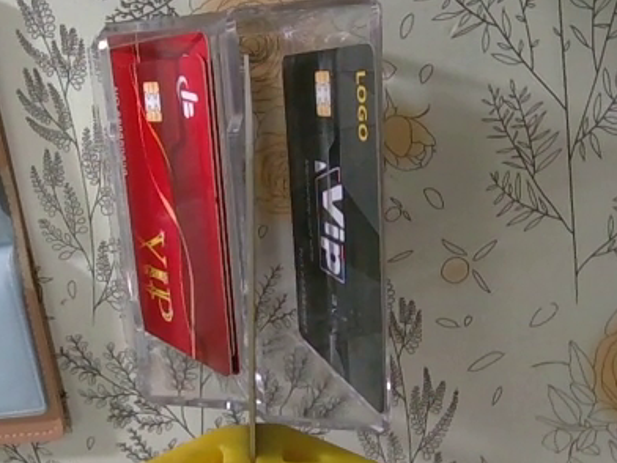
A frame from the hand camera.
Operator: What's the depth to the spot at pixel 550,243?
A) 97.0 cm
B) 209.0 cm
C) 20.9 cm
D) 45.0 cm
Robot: C
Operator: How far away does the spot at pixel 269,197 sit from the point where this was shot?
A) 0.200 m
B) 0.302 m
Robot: A
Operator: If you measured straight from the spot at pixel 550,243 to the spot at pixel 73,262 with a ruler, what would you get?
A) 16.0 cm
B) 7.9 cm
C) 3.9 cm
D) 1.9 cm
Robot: A
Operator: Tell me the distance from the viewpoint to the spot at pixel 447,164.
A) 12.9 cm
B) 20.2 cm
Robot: B
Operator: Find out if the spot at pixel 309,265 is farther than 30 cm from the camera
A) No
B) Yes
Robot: A
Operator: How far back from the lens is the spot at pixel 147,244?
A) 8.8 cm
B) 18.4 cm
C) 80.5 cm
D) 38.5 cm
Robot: B
